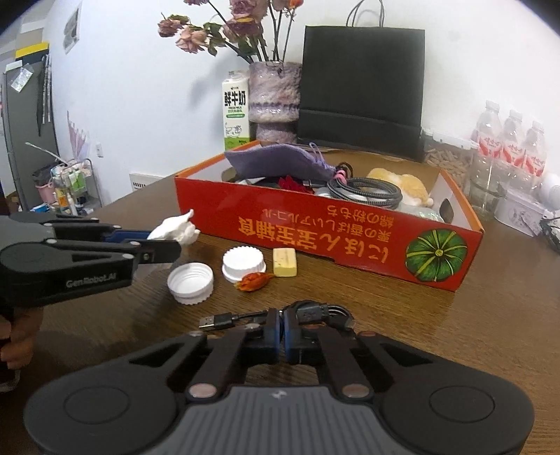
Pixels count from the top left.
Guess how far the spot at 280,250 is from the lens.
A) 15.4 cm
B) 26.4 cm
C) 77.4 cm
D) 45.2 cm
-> B
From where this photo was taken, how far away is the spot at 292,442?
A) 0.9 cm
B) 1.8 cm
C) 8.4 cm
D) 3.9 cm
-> D
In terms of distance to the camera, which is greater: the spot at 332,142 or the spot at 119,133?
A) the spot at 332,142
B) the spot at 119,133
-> B
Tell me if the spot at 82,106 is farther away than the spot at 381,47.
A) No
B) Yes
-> B
